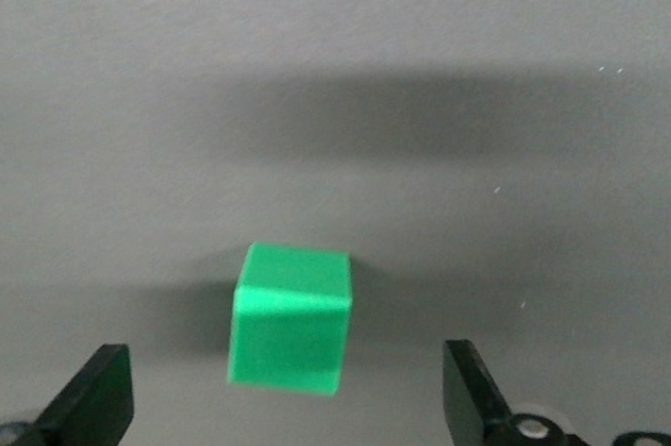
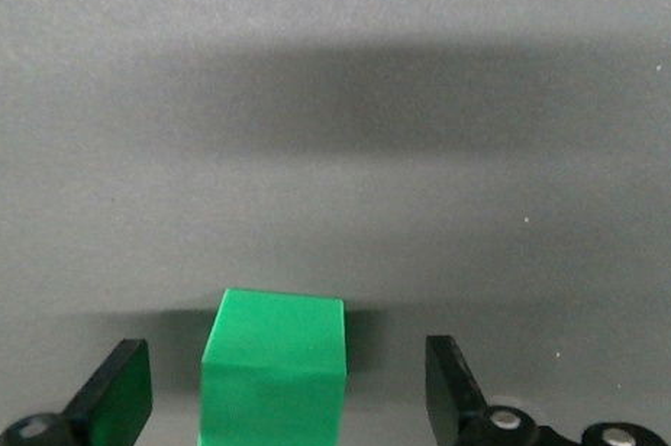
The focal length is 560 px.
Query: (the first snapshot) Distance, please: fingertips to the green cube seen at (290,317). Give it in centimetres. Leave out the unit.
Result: 1.8
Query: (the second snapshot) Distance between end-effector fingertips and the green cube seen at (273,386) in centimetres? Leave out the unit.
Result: 3.4
